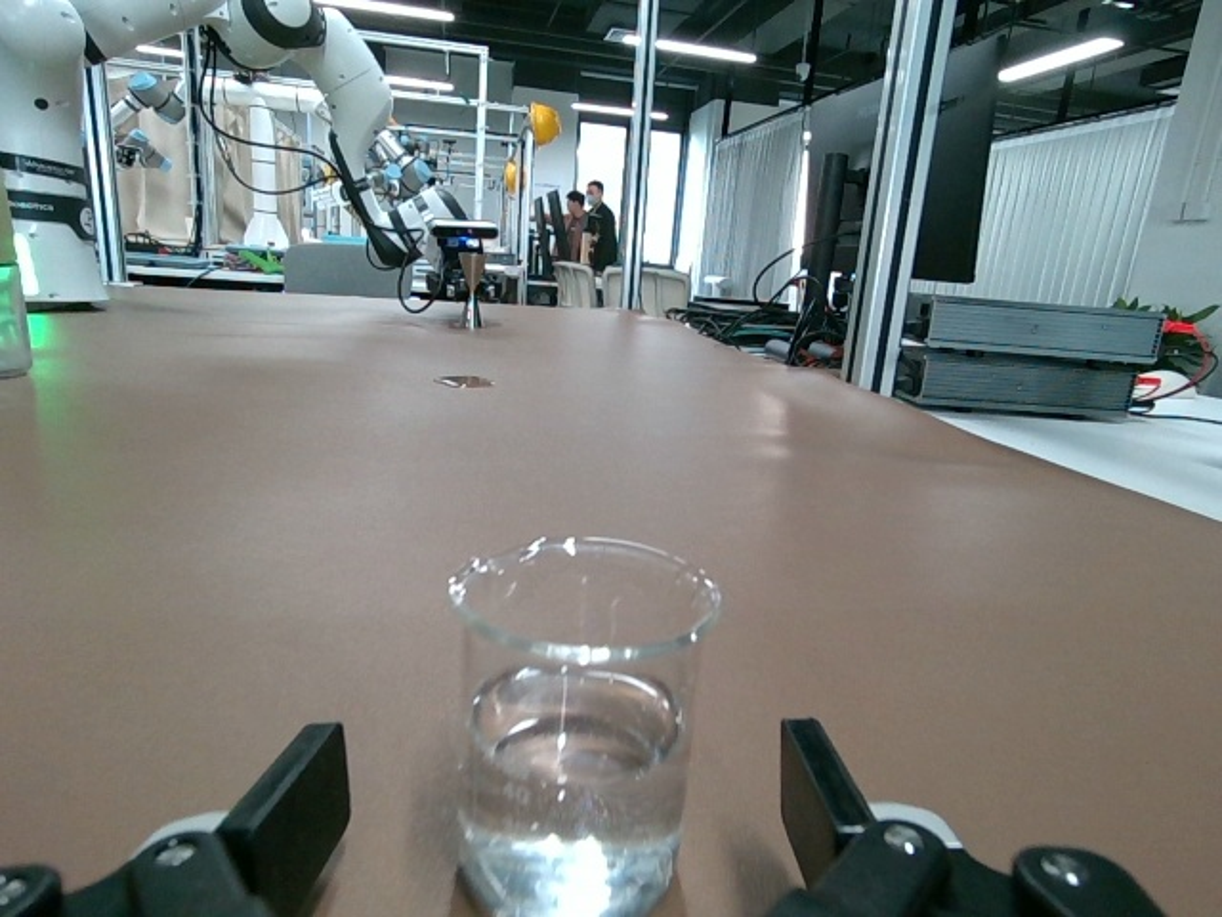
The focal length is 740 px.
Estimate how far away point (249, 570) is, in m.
0.270
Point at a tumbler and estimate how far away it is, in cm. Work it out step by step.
Pixel: (583, 669)
Endpoints: (466, 726), (692, 726)
Size in the image = 692 - 466 = 226 px
True size: about 5.8 cm
Depth = focal length * true size / size in the image = 740 * 5.8 / 226 = 19.0 cm
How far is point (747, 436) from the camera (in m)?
0.556
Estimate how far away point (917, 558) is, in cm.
32.9
